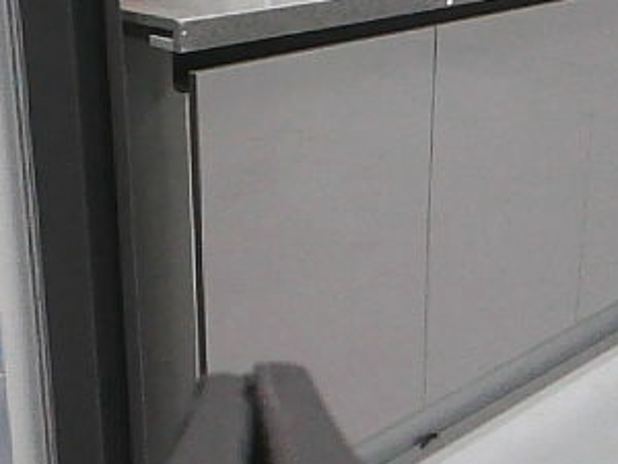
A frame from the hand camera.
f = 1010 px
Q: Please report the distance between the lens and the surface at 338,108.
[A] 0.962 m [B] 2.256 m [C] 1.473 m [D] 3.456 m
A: [C]
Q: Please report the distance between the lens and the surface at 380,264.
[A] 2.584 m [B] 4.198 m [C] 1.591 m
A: [C]
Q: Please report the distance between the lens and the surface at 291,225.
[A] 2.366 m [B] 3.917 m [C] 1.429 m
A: [C]
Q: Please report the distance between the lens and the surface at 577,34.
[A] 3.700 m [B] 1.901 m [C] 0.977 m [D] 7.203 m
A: [B]
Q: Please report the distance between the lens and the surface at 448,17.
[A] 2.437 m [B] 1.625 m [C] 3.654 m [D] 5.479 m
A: [B]
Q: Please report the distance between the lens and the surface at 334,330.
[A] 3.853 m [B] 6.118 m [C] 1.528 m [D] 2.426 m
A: [C]
